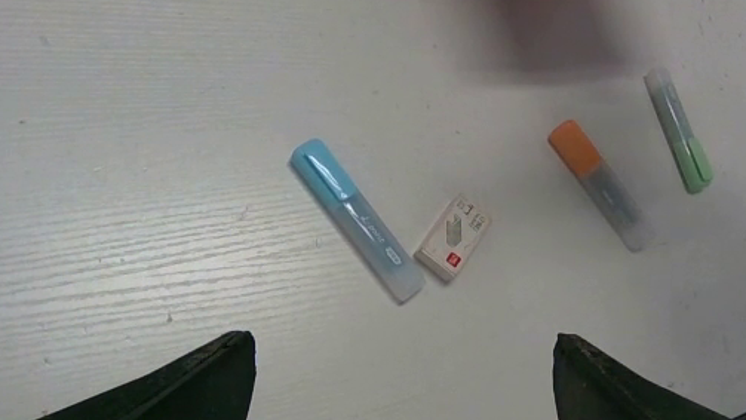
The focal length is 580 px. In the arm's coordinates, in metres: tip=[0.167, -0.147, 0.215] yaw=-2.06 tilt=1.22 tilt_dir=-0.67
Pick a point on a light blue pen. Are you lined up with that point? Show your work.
Light blue pen: at (316, 163)
Going straight down, the gripper lands at: (250, 405)
Error right in the picture ≈ 0.024 m
Error up in the picture ≈ 0.146 m
Picture right, in the arm's axes = (cos(yaw), sin(yaw)) = (cos(-2.06), sin(-2.06)) = (-0.470, -0.883)
Picture up, in the arm's axes = (-sin(yaw), cos(yaw)) = (0.883, -0.470)
Move = error right × picture right + error up × picture up = 0.024 × (-0.470, -0.883) + 0.146 × (0.883, -0.470) = (0.118, -0.090) m
Goal = tip + move = (0.167, -0.147) + (0.118, -0.090) = (0.285, -0.237) m
Length of the move = √(0.118² + (-0.090)²) = 0.148 m
Lined up (within 0.02 m)? 0.148 ≥ 0.02, so no
